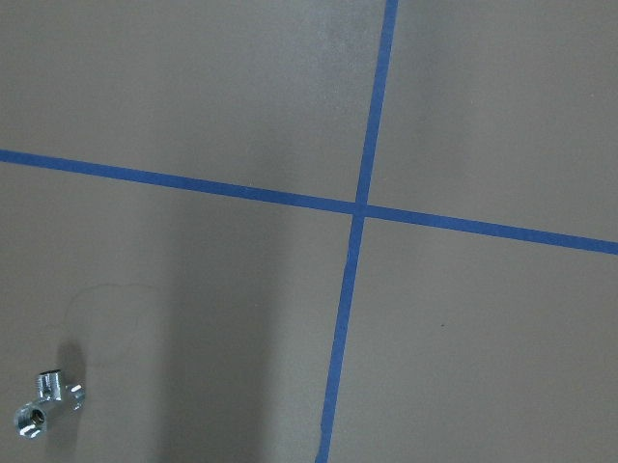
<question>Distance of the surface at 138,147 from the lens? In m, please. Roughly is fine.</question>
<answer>It's roughly 0.38 m from the lens.</answer>
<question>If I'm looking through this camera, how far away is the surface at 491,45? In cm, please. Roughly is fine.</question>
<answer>Its depth is about 38 cm.</answer>
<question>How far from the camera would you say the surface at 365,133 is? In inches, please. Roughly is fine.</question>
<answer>Somewhere near 15 in.</answer>
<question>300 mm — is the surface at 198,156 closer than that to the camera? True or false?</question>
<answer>false</answer>
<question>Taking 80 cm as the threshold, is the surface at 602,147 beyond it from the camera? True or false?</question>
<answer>false</answer>
